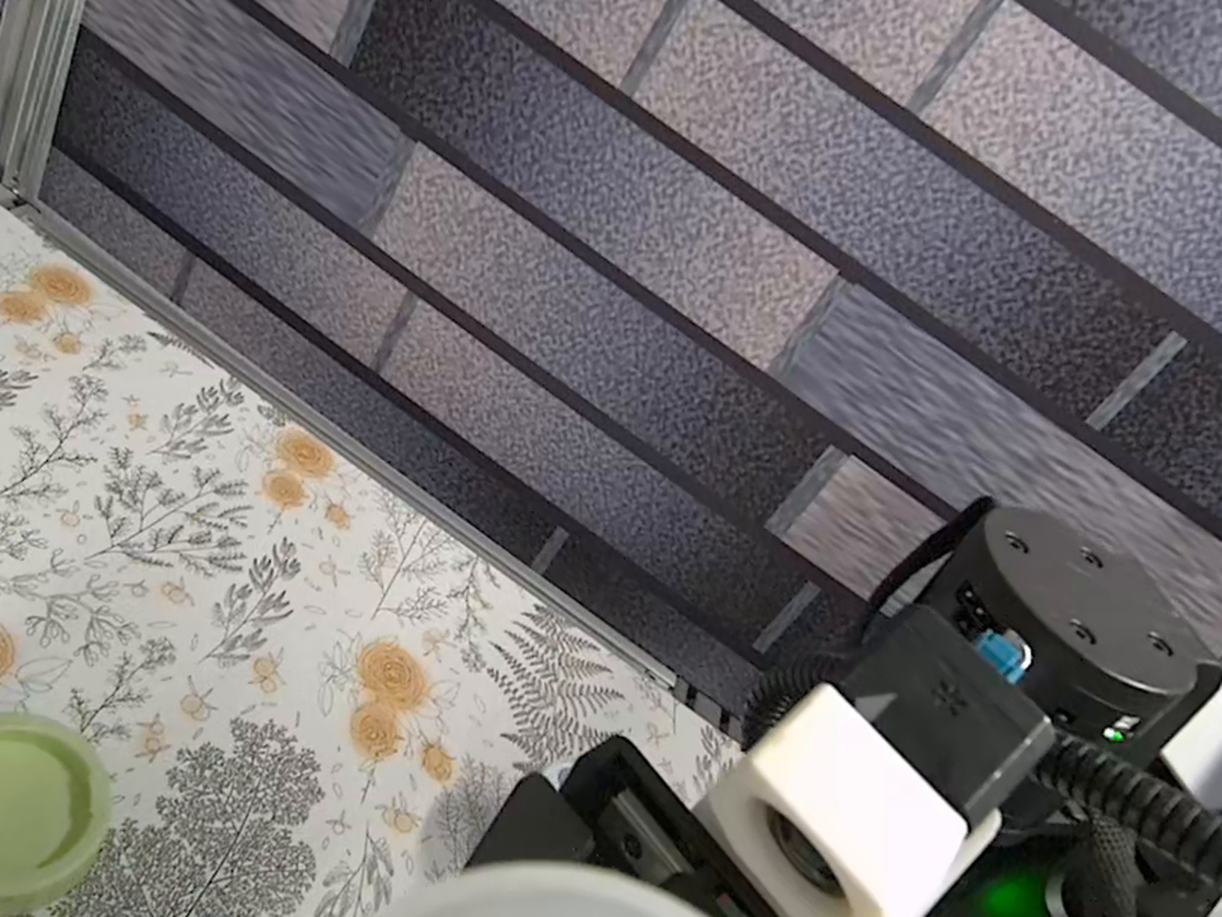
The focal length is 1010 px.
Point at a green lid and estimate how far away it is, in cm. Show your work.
Pixel: (5, 798)
Endpoints: (1, 714), (1, 914)
Size in pixels = 914 - 714 = 200 px
True size: about 8.0 cm
Depth = focal length * true size / size in pixels = 1010 * 8.0 / 200 = 40.4 cm
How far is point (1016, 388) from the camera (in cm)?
64.0
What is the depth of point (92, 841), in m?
0.421
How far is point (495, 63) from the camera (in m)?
0.661
